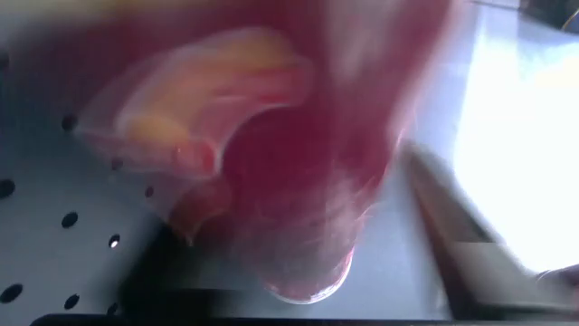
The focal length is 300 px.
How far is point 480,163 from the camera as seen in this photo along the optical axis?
0.784ft

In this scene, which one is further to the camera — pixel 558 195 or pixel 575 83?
pixel 575 83

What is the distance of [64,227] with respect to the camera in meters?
0.10

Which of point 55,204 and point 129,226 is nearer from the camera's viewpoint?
point 55,204

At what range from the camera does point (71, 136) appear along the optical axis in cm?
9.0

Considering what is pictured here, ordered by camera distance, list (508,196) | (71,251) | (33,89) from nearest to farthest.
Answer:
(33,89) → (71,251) → (508,196)

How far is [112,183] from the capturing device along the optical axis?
108mm

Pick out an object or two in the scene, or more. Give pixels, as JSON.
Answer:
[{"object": "can", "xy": [289, 181]}]

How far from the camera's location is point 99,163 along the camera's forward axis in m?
0.10

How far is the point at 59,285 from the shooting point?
10.0 cm

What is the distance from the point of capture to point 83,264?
0.11 metres

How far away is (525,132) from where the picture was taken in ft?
0.84

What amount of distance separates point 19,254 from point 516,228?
0.27 m

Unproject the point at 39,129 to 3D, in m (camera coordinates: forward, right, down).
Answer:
(0.080, -0.069, -0.010)

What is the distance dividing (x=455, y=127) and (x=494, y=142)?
38mm

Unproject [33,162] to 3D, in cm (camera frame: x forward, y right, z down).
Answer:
(8.1, -7.1, -0.1)

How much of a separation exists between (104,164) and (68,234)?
0.084ft
